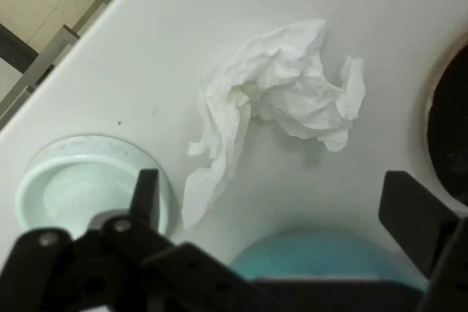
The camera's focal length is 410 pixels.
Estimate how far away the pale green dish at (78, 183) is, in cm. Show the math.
True size: about 9.3 cm
Opposite edges: (17, 189), (168, 182)
Size in the image = sqrt((168 - 17)^2 + (189 - 182)^2) = 151 px
Depth = focal length * true size / size in the image = 410 * 9.3 / 151 = 25.3 cm
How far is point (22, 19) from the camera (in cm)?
105.9
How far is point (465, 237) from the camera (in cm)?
10.8
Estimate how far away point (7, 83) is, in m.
0.948
